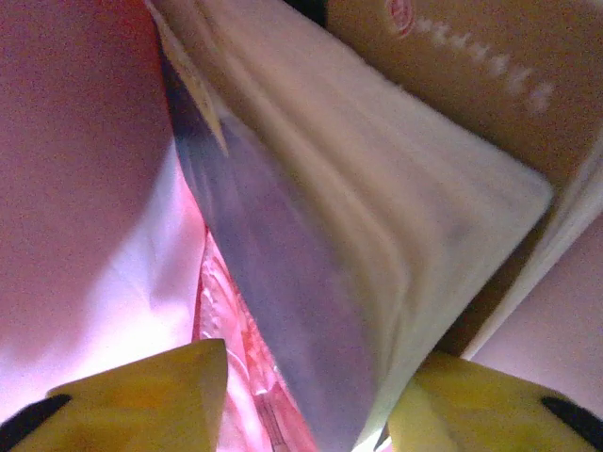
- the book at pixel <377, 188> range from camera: 0.067 m.
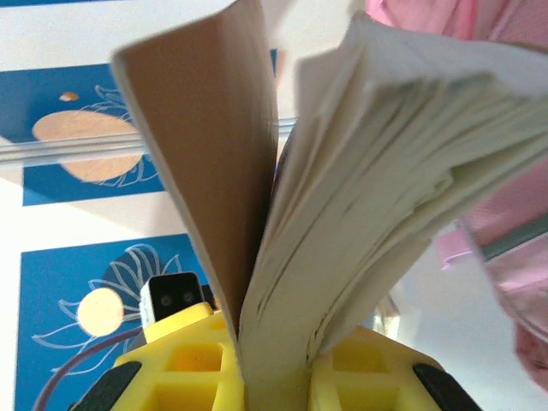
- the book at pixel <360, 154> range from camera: 0.051 m.
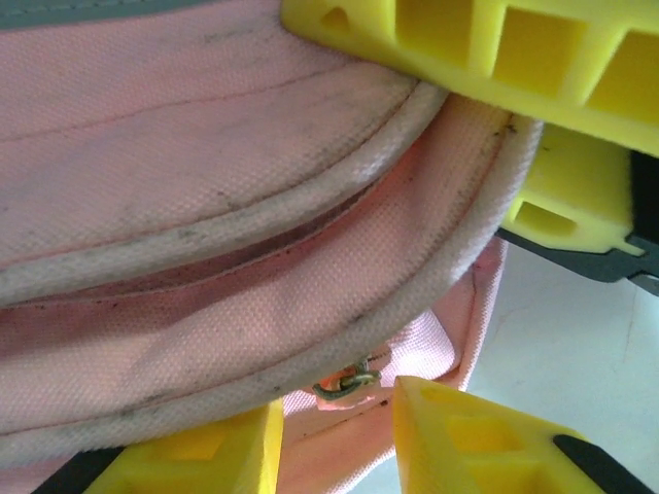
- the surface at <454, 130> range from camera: 0.064 m.
